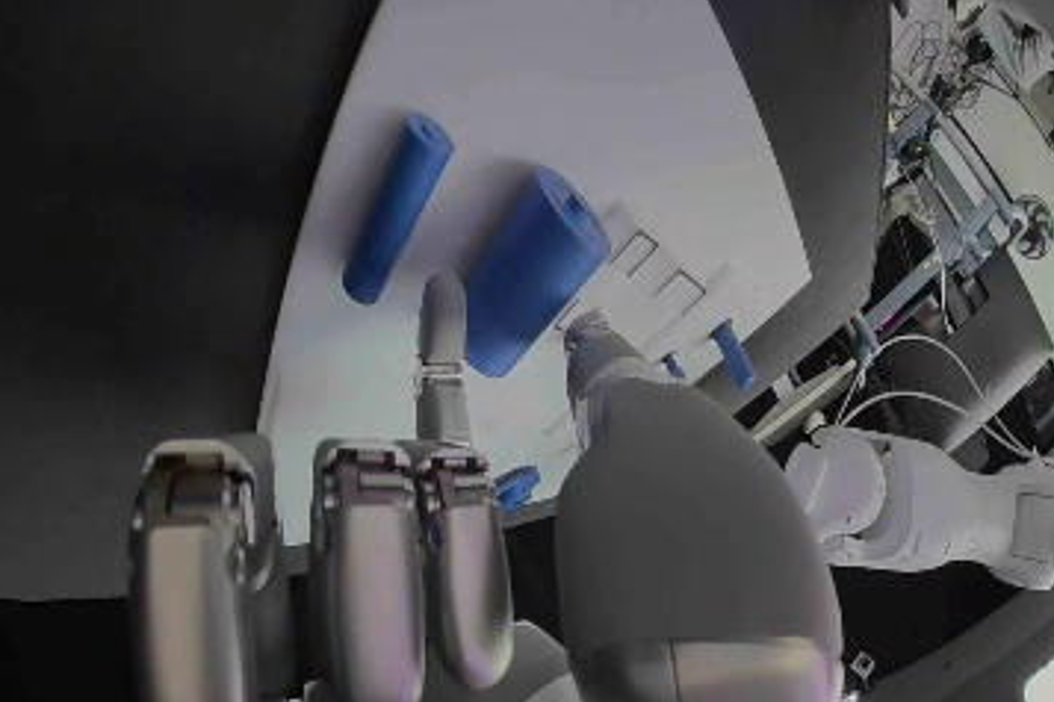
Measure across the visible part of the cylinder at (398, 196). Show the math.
Real span ≈ 4.9 cm
Edge pixels: (348, 297), (434, 125)
Span in the image = √((434 - 348)² + (297 - 125)²) = 192 px
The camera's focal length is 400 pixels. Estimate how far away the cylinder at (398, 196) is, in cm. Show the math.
Depth = focal length · real span / span in the image = 400 · 4.9 / 192 = 10.2 cm
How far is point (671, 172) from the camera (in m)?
0.148
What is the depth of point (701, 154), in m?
0.146
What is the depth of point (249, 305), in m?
0.122
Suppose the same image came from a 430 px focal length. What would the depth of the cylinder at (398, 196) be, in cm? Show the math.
Depth = focal length · real span / span in the image = 430 · 4.9 / 192 = 11.0 cm
